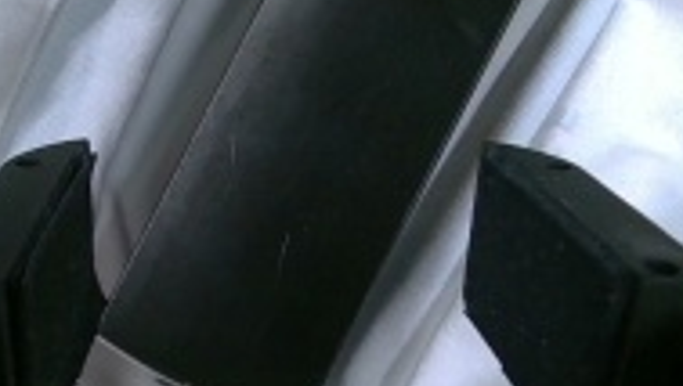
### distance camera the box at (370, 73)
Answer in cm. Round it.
17 cm

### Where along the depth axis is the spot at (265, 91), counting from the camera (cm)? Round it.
17 cm

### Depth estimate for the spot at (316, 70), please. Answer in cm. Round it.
17 cm

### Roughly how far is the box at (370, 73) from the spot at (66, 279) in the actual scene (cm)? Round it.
9 cm

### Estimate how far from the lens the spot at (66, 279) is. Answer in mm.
92 mm

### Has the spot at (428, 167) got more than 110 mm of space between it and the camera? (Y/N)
Y

